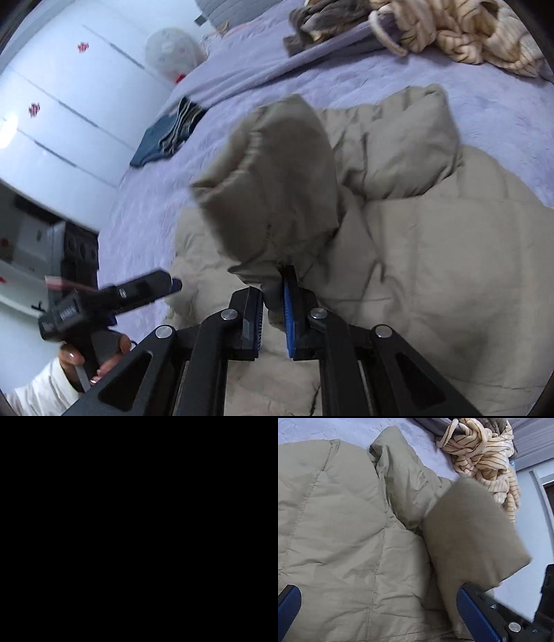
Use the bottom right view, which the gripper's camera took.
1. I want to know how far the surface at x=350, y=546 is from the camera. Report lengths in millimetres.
About 173 mm
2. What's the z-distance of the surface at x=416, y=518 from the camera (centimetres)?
About 26.7 cm
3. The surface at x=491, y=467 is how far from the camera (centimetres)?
About 55.8 cm
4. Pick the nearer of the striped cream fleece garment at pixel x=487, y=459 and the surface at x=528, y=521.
The striped cream fleece garment at pixel x=487, y=459
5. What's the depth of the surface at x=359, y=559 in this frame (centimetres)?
About 18.0 cm
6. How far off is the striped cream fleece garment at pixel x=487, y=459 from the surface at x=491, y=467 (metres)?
About 0.028 m
